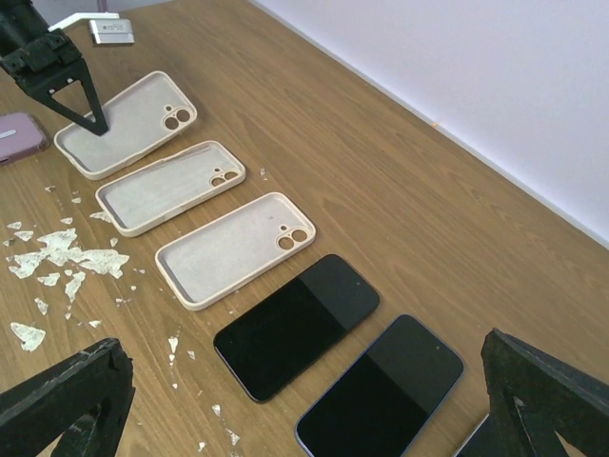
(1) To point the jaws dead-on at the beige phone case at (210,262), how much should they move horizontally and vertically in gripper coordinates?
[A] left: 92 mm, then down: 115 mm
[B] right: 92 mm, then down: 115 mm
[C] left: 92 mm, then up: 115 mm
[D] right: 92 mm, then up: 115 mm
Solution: A
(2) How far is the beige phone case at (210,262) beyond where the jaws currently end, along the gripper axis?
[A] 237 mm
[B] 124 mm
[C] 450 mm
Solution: A
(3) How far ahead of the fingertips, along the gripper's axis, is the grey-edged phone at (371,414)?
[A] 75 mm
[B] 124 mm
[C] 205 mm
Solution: B
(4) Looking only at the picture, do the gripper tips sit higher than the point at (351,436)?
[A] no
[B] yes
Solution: B
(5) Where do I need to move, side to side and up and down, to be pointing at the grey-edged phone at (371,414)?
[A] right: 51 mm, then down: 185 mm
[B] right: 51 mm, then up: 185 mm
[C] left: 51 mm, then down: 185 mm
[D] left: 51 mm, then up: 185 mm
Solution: A
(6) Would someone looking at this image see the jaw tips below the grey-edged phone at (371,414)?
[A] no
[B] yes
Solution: A
